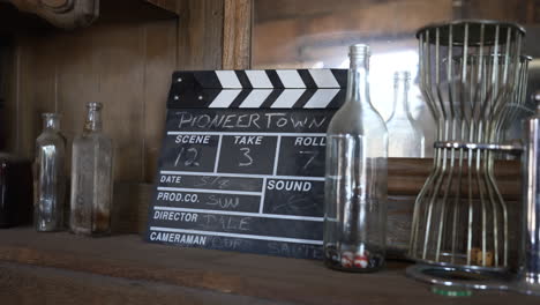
Prompt: Give me the direct distance from the spot at pixel 94,68 to the clear glass bottle seen at 357,176. (Unit: feet)
Response: about 2.0 ft

Prompt: Give me the direct distance from the spot at pixel 200,179 to the spot at pixel 532,245. (Unit: feet)
Response: about 1.6 ft

Prompt: The clear glass bottle seen at 357,176 is how far from the camera (feet)?
Response: about 3.7 ft

Prompt: Distance from camera: which is greater, the spot at pixel 532,245 or the spot at pixel 94,68?
Response: the spot at pixel 94,68

Prompt: Looking at this photo, what's the depth of the spot at pixel 200,179 (feet)?
Response: about 4.2 ft

Prompt: How far does the camera sit from the spot at pixel 220,243 (feet)?
Response: about 4.0 ft

